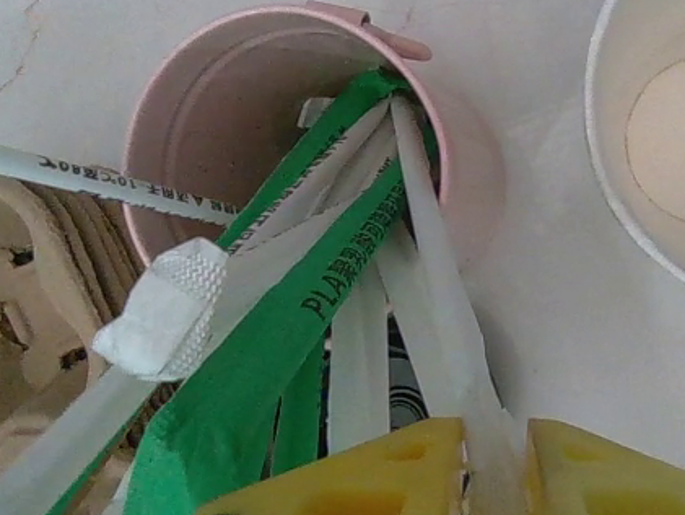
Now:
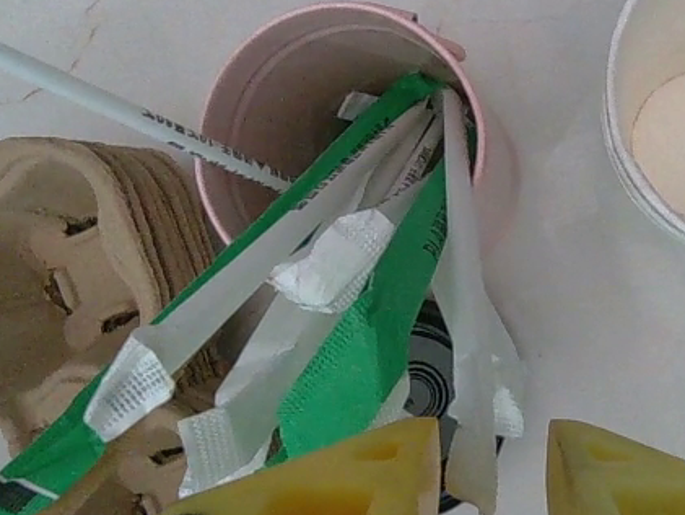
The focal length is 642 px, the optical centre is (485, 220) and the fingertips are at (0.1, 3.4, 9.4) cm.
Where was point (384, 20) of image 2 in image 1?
[328, 24]
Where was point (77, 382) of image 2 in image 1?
[27, 434]
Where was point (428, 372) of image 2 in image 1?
[413, 398]
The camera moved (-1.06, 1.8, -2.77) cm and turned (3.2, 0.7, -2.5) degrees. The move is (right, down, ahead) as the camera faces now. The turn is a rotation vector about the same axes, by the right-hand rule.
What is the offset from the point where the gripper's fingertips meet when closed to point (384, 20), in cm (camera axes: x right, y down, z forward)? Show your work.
In image 1: (328, 24)
Lens distortion: small
Corrected for the turn = (328, 24) rotated by (-3.2, -0.7, 2.5) degrees = (330, 55)
Shift in x = 330 - 384 = -54 px
Pixels from centre = 330 - 485 = -155 px
Depth = (focal length * move right - pixels from centre * move ahead) / shift = (642 * (-1.06) - (-155) * (-2.77)) / (-54) = (-680.52 - 429.35) / (-54) = -1109.87 / (-54) = 20.6 cm
Right of the camera = (x - centre x) * depth / focal length = (384 - 485) * 20.6 / 642 = -3.2 cm
Down from the camera = (y - centre y) * depth / focal length = (20 - 220) * 20.6 / 642 = -6.4 cm
From the fingertips = (right, down, depth) - fingertips = (-3.2, -6.4, 20.6) - (0.1, 3.4, 9.4) = (-3.3, -9.8, 11.2) cm
Between the fingers? no
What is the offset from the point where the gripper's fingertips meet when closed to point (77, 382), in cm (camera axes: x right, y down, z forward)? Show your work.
In image 1: (27, 434)
Lens distortion: small
Corrected for the turn = (27, 434) rotated by (-3.2, -0.7, 2.5) degrees = (-4, 456)
Shift in x = -4 - 77 = -81 px
Pixels from centre = -4 - 485 = -489 px
Depth = (focal length * move right - pixels from centre * move ahead) / shift = (642 * (-1.06) - (-489) * (-2.77)) / (-81) = (-680.52 - 1354.53) / (-81) = -2035.05 / (-81) = 25.1 cm
Right of the camera: about -16.2 cm
Down from the camera: about 6.4 cm
From the fingertips = (right, down, depth) - fingertips = (-16.2, 6.4, 25.1) - (0.1, 3.4, 9.4) = (-16.3, 3.0, 15.7) cm
Between the fingers? no
